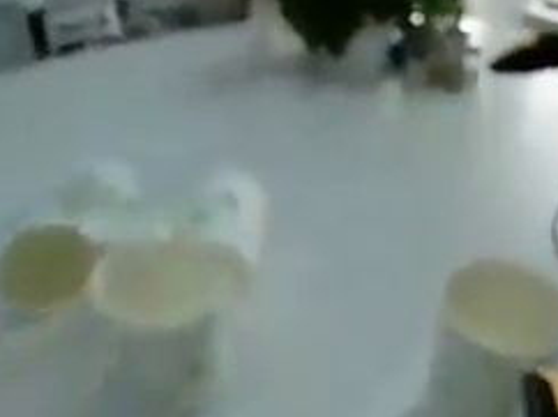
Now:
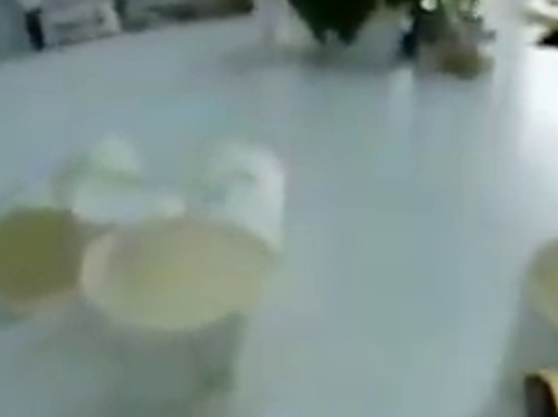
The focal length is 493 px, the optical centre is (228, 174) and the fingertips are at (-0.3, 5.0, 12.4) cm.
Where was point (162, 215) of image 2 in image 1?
[153, 239]
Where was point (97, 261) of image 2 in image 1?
[101, 275]
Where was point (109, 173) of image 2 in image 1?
[111, 196]
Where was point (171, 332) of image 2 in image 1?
[166, 330]
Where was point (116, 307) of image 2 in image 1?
[118, 311]
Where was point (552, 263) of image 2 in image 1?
[467, 285]
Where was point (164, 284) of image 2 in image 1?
[156, 294]
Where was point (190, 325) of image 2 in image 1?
[179, 325]
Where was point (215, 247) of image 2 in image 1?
[197, 265]
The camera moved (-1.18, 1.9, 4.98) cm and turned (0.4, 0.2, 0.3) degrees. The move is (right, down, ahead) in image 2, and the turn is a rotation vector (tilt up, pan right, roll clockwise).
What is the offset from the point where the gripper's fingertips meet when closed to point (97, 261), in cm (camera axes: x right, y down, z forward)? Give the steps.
Match in image 1: (101, 275)
Lens distortion: too large to triangulate
Depth by eye ≈ 20.4 cm
Right of the camera ≈ -5.6 cm
Down from the camera ≈ 3.7 cm
From the fingertips = (right, down, depth) − fingertips = (-5.6, 3.7, 20.4) − (-0.3, 5.0, 12.4) = (-5.3, -1.3, 8.0) cm
Is that point where the fingertips would close? no
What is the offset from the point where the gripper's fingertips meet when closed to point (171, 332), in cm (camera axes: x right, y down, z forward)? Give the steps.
Match in image 1: (166, 330)
Lens distortion: too large to triangulate
Depth by eye ≈ 16.6 cm
Right of the camera ≈ -2.0 cm
Down from the camera ≈ 5.6 cm
From the fingertips = (right, down, depth) − fingertips = (-2.0, 5.6, 16.6) − (-0.3, 5.0, 12.4) = (-1.7, 0.6, 4.2) cm
Is that point where the fingertips would close? no
